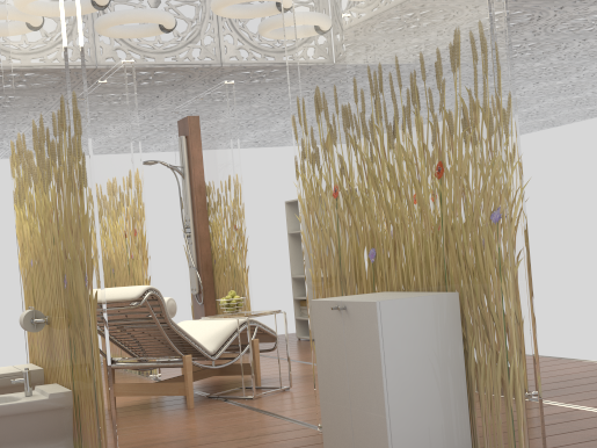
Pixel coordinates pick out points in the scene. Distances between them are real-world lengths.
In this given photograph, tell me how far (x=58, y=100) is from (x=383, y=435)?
205 cm

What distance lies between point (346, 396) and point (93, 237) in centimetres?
129

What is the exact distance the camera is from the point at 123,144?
8.50m

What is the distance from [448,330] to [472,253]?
31cm

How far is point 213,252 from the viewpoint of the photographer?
10.4 meters

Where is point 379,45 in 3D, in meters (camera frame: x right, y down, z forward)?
(0.34, -0.76, 4.42)

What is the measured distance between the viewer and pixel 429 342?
3.90 metres

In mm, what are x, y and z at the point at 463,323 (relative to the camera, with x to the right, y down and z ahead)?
(632, 382, 3963)

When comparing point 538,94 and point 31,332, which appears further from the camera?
point 538,94

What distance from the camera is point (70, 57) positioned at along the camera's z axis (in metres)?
4.59

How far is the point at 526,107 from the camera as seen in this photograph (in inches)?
616

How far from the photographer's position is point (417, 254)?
13.9ft

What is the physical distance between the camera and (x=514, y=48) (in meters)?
10.5

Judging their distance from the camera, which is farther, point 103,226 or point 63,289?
point 103,226

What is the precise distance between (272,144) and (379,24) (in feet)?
44.0

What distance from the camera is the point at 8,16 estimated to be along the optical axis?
18.5ft

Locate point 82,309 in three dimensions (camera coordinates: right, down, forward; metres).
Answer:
(-0.93, 0.37, 4.40)

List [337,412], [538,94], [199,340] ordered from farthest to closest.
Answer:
[538,94]
[199,340]
[337,412]

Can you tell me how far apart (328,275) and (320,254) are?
0.42ft

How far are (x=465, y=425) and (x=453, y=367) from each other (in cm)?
23

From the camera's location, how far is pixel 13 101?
5720mm

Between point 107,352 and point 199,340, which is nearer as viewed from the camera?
point 107,352

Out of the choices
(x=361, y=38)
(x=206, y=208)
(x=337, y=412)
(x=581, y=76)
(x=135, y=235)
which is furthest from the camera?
(x=581, y=76)
